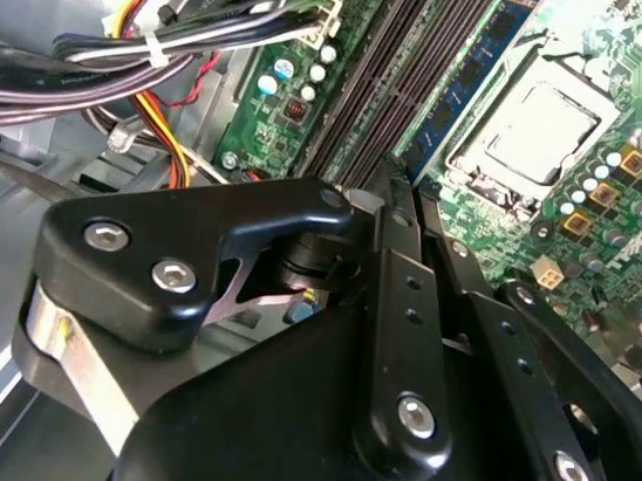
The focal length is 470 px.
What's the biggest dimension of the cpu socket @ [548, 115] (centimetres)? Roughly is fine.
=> 6 cm
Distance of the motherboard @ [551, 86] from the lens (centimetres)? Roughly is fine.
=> 19 cm
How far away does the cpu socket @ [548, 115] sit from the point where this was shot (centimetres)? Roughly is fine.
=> 19 cm
